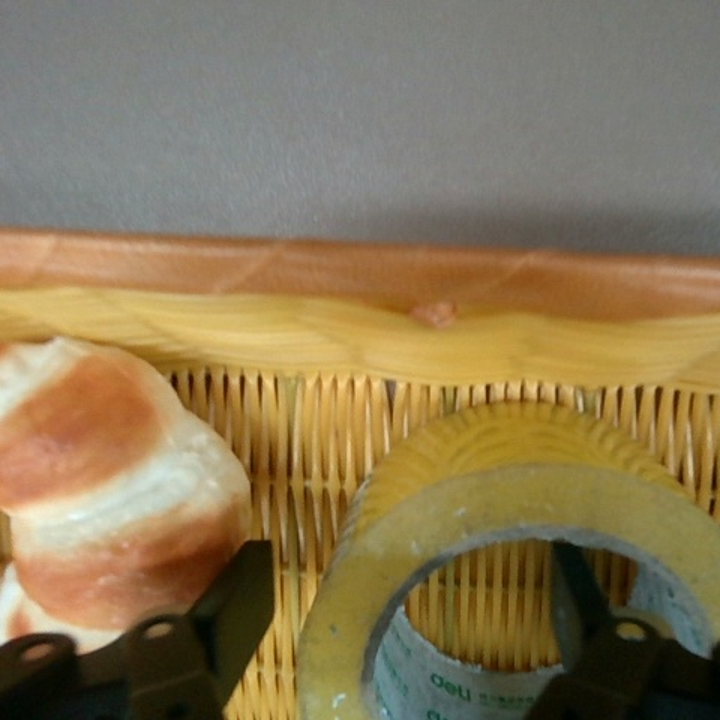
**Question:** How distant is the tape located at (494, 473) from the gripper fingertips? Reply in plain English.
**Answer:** Straight-line range from the fingertips to the tape located at (494, 473): 6.4 centimetres.

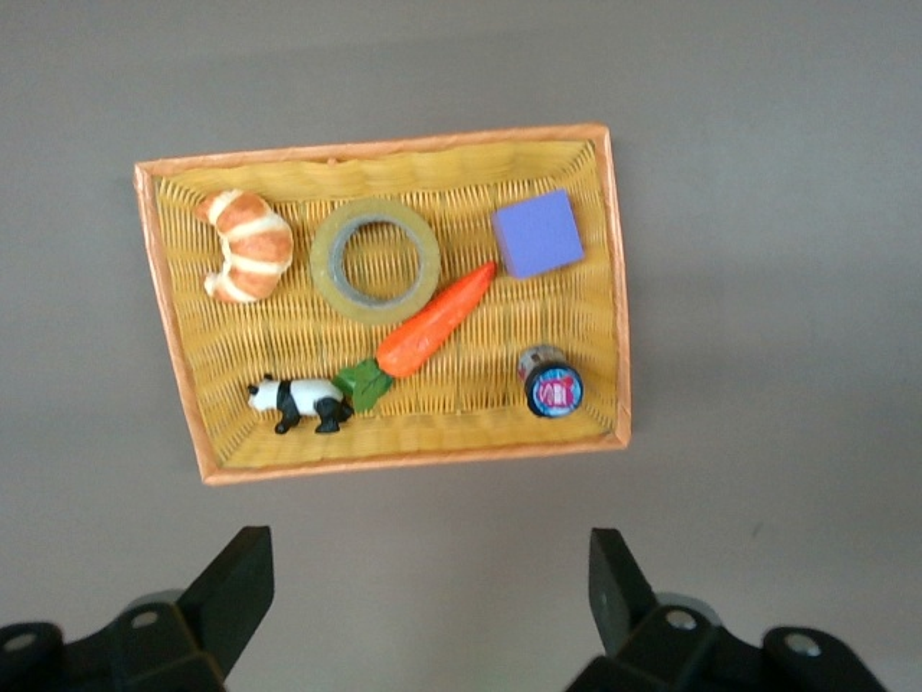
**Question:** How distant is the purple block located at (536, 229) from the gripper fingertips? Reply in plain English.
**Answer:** Straight-line range from the fingertips to the purple block located at (536, 229): 35.3 centimetres.

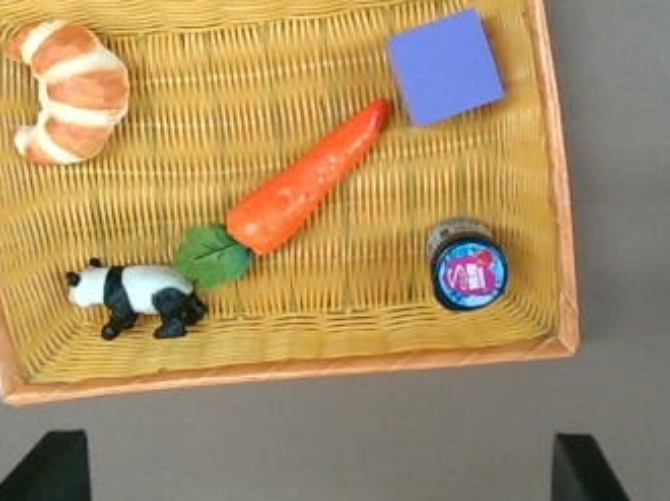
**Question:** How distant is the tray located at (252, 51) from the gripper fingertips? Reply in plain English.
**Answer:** Straight-line range from the fingertips to the tray located at (252, 51): 43.7 centimetres.

